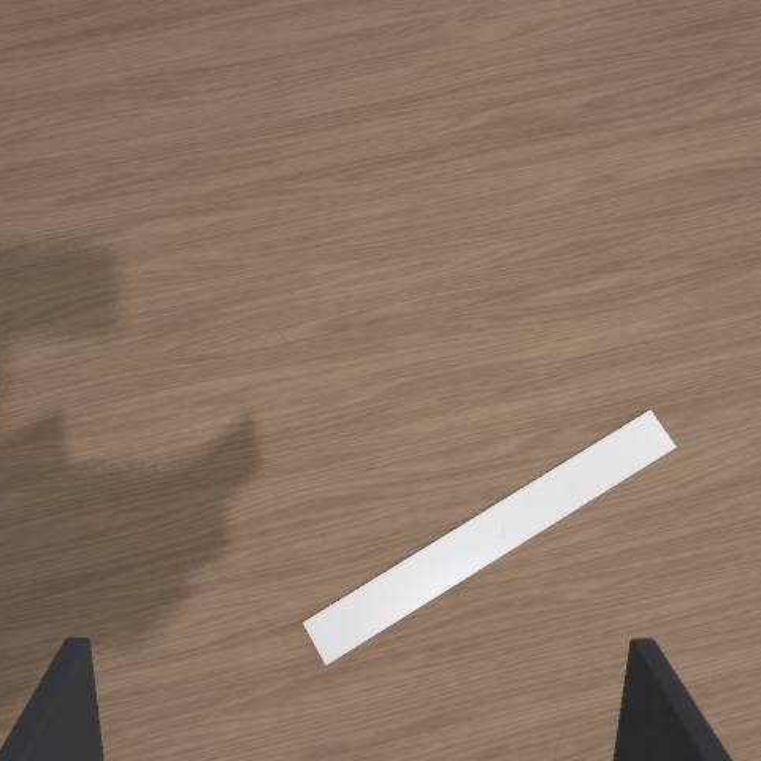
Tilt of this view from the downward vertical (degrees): 13
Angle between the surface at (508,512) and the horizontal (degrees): 0
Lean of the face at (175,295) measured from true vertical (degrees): 90
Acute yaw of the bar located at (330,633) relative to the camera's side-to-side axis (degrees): 31
